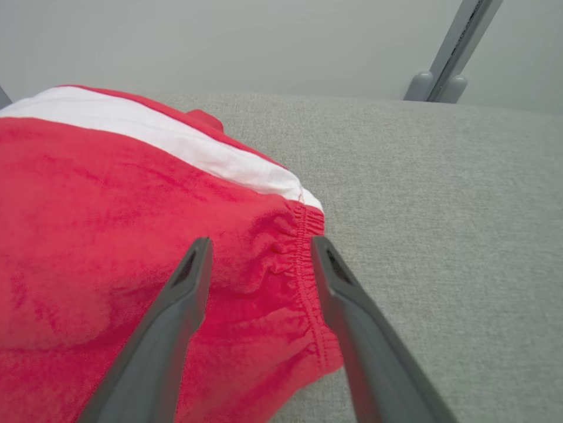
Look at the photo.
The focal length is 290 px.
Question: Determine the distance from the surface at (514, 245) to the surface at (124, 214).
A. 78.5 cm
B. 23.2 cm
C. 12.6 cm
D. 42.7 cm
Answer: B.

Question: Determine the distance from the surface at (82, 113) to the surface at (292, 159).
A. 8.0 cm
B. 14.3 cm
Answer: B.

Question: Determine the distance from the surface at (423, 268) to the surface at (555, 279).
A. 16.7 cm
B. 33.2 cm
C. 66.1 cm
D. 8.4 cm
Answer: D.

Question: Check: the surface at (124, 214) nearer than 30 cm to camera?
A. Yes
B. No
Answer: A.

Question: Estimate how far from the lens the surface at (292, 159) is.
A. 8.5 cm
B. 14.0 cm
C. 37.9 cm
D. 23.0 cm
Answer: D.

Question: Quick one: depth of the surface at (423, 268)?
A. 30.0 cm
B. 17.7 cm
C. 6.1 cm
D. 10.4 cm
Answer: B.

